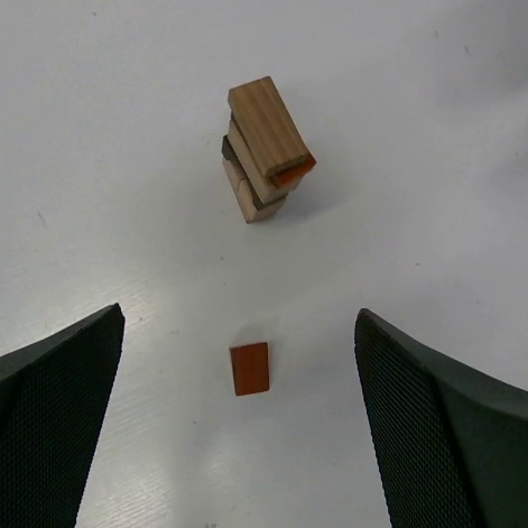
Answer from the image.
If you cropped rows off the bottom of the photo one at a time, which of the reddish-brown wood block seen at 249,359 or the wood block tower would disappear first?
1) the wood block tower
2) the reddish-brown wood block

2)

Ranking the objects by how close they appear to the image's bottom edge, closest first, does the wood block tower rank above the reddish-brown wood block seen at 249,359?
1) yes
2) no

2)

